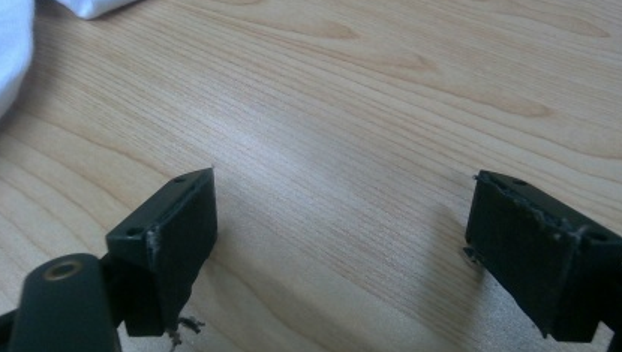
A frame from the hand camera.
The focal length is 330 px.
What's the range from the camera to the surface at (561, 176), in millimetres?
Answer: ~112 millimeters
Estimate the camera's range to the sock at pixel (11, 47). Answer in millimetres.
Answer: ~122 millimeters
how far away is the surface at (227, 208) from the camera in this shot
Answer in millimetres.
Answer: ~106 millimeters
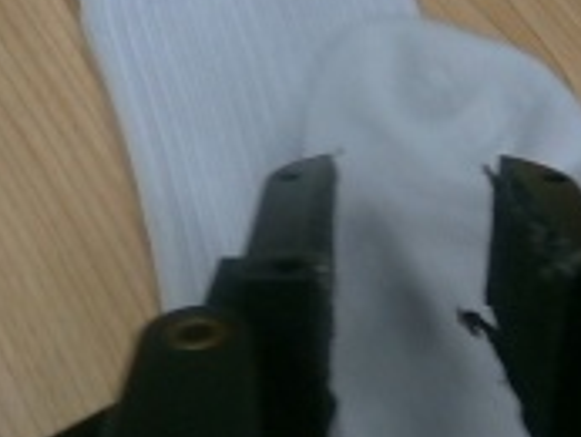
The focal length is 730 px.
What's the range from the camera to the surface at (112, 169), in millimetres?
Answer: ~146 millimeters
Estimate the camera's range to the surface at (485, 381). Answer in millimetres.
Answer: ~125 millimeters
how far away is the white ribbed cotton sock at pixel (303, 58) from the camera in this shot
Answer in millimetres.
Answer: ~156 millimeters
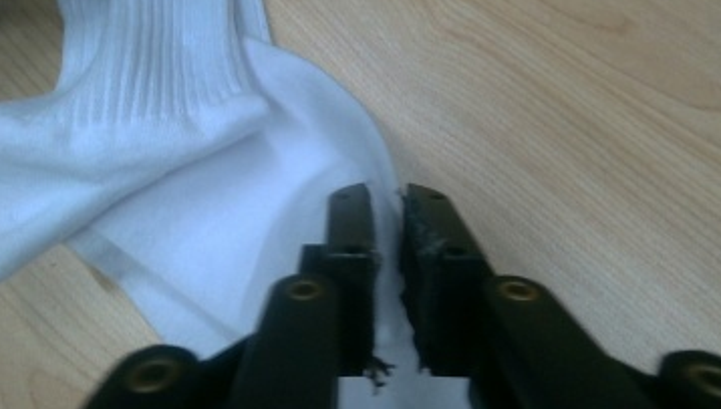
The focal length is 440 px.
What's the range from the camera to the sock at pixel (218, 234), in millimetres?
Answer: ~126 millimeters
Estimate the camera's range to the surface at (520, 35). Answer in millimetres.
Answer: ~161 millimeters
how far away is the surface at (629, 216) from the camera in this shot
Answer in millimetres.
Answer: ~145 millimeters
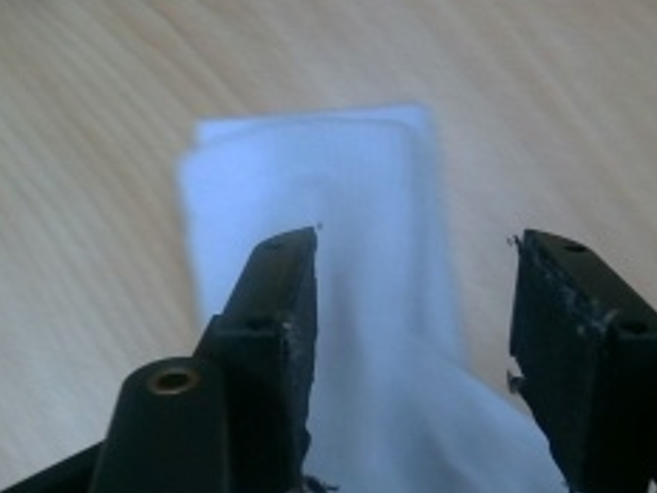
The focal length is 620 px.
What's the range from the camera to the white cloth at pixel (352, 256), in millimetres?
Answer: ~179 millimeters
Estimate the camera's range to the surface at (463, 72). Answer in millimetres.
Answer: ~207 millimeters
how far away is the surface at (128, 32) from the camera in this shot
Answer in millimetres.
Answer: ~211 millimeters
